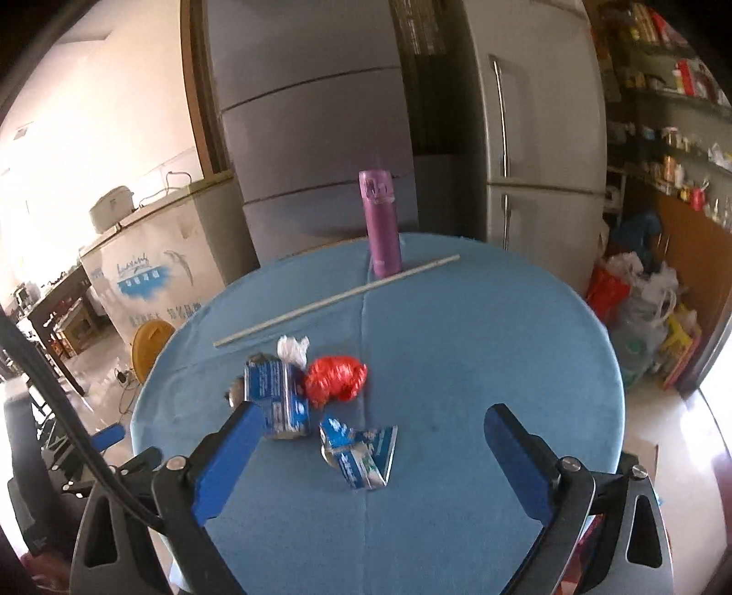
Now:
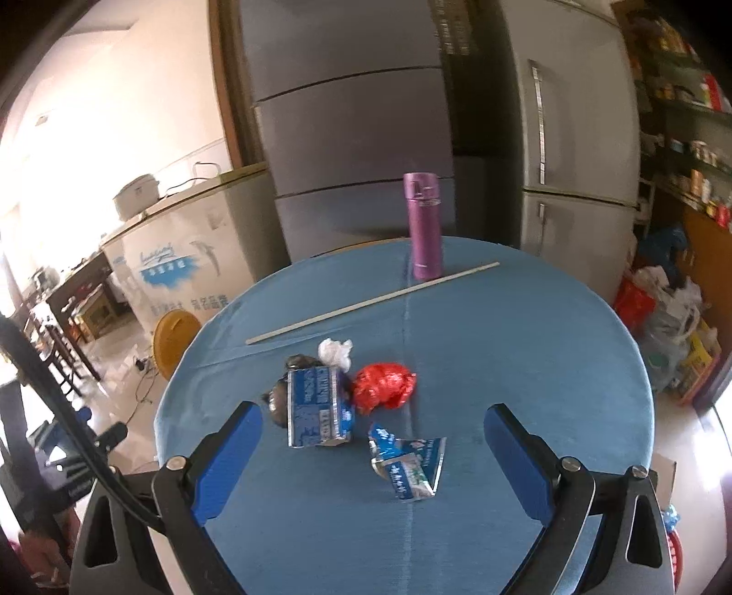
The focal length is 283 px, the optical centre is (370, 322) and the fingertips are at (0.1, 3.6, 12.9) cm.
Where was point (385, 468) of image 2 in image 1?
[334, 457]
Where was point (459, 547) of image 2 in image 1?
[413, 535]
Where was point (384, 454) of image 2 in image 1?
[332, 443]
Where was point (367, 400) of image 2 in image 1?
[318, 393]
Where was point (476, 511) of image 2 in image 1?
[430, 498]
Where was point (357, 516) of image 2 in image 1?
[312, 506]
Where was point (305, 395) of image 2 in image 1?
[260, 389]
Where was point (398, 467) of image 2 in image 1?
[347, 455]
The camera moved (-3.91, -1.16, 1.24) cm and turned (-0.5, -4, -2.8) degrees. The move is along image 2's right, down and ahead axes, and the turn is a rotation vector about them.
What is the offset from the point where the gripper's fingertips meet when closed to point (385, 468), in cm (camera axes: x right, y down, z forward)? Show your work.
Match in image 1: (334, 457)
Lens distortion: too large to triangulate
Depth by eye ≈ 25.1 cm
Right of the camera ≈ 1.5 cm
Down from the camera ≈ 14.3 cm
Offset = (right, down, depth) - fingertips = (1.5, 14.3, 25.1) - (0.1, 3.6, 12.9) = (1.4, 10.7, 12.2) cm
Between the fingers? no
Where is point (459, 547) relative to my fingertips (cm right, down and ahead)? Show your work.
Match in image 1: (413, 535)
Lens distortion: too large to triangulate
Depth by eye ≈ 19.6 cm
Right of the camera ≈ 8.5 cm
Down from the camera ≈ 21.4 cm
Offset = (right, down, depth) - fingertips = (8.5, 21.4, 19.6) - (0.1, 3.6, 12.9) = (8.4, 17.8, 6.7) cm
Between the fingers? no
